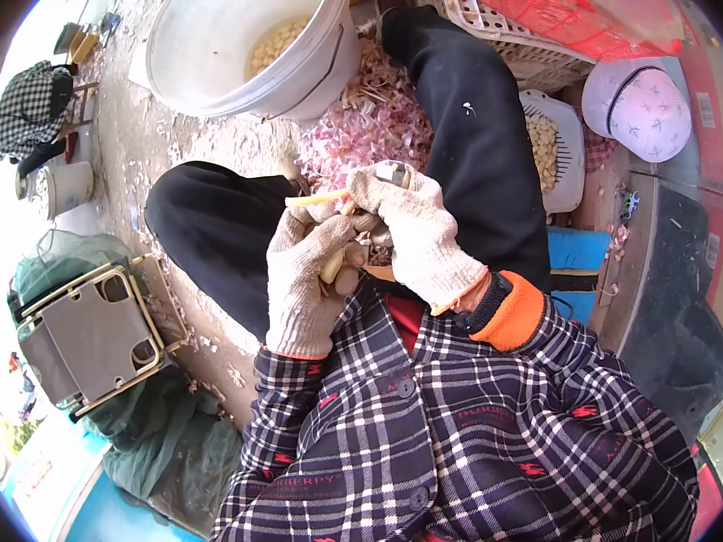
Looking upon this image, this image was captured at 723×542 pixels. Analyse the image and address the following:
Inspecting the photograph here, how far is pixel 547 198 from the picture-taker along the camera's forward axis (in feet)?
1.853

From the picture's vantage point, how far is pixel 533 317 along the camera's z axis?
199mm

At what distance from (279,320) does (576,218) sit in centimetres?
70.1

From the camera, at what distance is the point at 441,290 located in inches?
8.51

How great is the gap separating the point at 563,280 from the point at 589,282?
2.81 inches

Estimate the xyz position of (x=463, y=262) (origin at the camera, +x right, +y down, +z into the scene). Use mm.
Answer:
(79, -6, 208)

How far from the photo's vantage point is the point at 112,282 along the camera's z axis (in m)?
0.834

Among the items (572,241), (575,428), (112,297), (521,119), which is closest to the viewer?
(575,428)

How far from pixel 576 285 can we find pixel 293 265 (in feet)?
1.795

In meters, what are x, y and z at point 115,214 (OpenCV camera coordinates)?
(-1.327, -0.309, 1.040)

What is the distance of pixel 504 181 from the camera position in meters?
0.249

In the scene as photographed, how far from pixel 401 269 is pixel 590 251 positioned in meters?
0.454

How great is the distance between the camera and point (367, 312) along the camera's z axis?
27.6cm

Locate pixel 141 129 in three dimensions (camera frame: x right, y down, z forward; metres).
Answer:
(-0.892, -0.577, 0.746)

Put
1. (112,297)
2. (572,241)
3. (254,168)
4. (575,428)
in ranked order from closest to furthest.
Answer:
1. (575,428)
2. (572,241)
3. (254,168)
4. (112,297)

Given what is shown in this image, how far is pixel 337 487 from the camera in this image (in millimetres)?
133

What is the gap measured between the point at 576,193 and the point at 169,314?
1654 mm

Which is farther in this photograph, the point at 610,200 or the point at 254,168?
the point at 254,168

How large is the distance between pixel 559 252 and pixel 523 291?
1.106 ft

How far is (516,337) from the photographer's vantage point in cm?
20.5

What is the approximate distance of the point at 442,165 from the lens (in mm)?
291

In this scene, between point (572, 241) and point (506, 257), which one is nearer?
point (506, 257)
